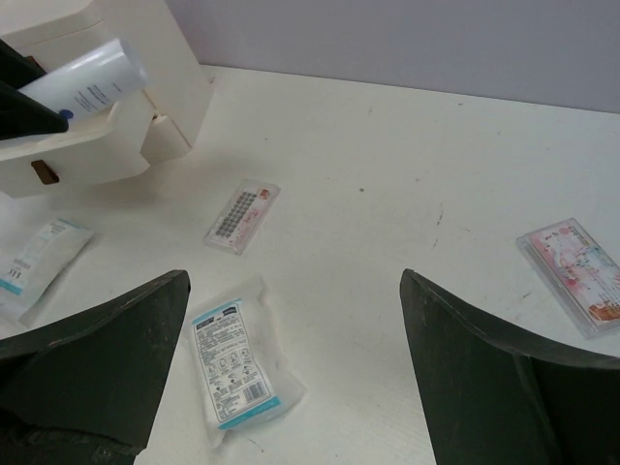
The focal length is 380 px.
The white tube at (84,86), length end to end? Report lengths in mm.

Approximately 88mm.

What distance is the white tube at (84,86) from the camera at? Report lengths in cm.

The depth is 33cm.

